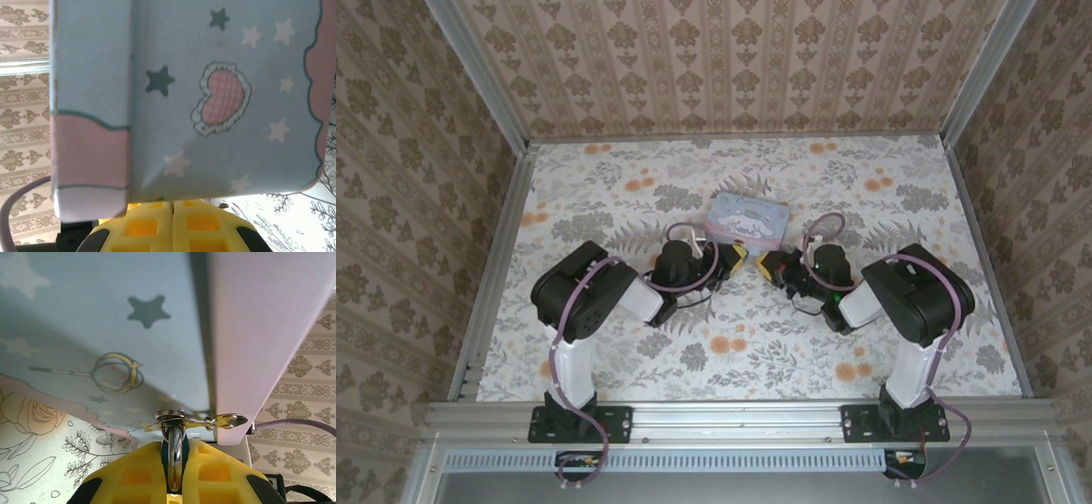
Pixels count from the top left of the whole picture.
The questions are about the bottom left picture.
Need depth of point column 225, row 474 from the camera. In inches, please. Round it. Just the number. 3
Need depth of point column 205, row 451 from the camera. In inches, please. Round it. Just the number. 3
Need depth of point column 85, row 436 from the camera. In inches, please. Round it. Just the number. 5
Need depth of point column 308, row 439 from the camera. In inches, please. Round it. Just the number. 23
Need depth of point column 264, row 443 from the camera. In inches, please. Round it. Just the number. 24
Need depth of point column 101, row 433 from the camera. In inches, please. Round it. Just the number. 6
